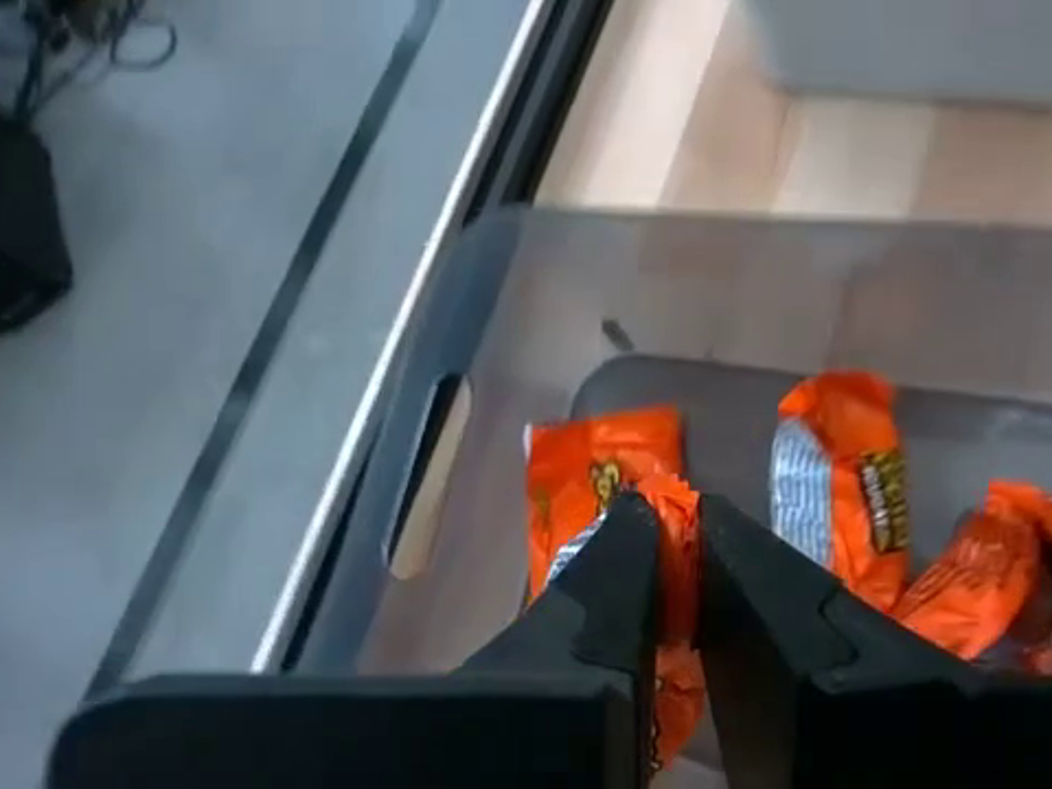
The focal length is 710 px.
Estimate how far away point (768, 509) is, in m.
0.213
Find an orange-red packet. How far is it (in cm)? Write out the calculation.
Pixel: (838, 461)
Edge pixels: (773, 496), (904, 489)
Span in the image = √((904 − 773)² + (496 − 489)²) = 131 px
Actual span ≈ 3.4 cm
Depth = focal length × actual span ÷ span in the image = 710 × 3.4 ÷ 131 = 18.4 cm
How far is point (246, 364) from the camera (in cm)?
152.0
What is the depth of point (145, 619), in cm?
141.5
